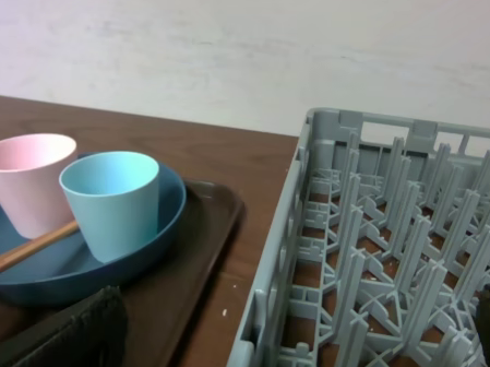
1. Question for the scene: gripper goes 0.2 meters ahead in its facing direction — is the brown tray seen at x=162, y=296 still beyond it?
no
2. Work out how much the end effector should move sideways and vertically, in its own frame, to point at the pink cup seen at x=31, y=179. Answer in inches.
left: 8.6 inches and down: 1.7 inches
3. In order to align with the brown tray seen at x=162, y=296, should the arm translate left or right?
left
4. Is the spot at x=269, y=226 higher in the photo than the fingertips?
yes
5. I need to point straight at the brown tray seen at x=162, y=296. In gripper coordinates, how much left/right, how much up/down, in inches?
left: 4.4 inches and down: 5.4 inches
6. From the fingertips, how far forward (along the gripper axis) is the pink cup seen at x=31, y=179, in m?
0.194 meters
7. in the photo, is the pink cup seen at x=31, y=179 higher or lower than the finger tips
higher
